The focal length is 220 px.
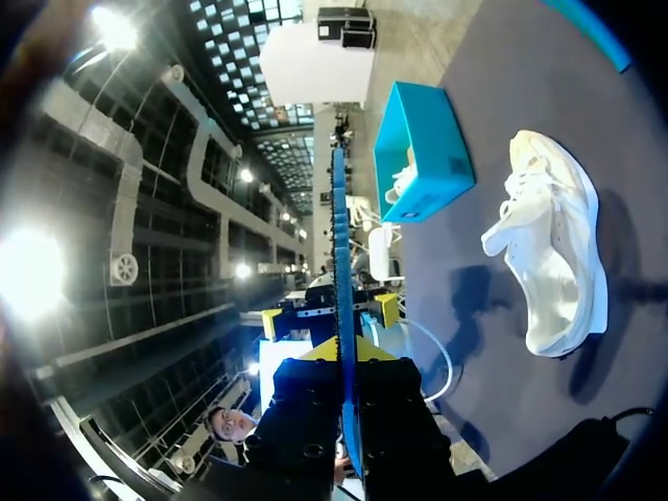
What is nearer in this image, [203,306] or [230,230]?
[203,306]

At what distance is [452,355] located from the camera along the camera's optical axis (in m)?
0.517

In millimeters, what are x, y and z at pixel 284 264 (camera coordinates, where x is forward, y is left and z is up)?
(7815, 2351, -295)

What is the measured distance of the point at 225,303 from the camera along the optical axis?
618.6cm

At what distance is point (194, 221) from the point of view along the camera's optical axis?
4965mm

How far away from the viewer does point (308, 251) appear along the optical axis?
7.861 m

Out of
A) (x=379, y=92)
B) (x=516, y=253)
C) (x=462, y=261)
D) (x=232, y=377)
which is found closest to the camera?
(x=516, y=253)

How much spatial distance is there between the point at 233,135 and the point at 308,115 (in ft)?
8.636

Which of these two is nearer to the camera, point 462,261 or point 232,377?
point 462,261

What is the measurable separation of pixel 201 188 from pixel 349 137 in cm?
493.0

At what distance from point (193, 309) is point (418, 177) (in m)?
6.520

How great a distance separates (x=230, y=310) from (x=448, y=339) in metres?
7.160

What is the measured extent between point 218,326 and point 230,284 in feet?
4.725

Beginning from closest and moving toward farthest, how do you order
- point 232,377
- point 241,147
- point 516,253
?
point 516,253
point 232,377
point 241,147

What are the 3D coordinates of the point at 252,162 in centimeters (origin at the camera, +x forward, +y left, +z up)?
(715.1, 362.5, 353.8)

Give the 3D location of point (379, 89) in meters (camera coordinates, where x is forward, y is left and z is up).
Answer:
(3.755, -0.672, 3.656)

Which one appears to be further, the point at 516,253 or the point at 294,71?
the point at 294,71

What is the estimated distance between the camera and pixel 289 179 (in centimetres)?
777.1

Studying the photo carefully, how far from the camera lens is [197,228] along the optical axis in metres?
5.105

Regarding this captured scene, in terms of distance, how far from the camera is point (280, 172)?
764.3 centimetres

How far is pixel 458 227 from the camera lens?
0.493 m

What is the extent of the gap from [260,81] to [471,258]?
710.1 cm

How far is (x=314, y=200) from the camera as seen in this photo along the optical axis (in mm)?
7338
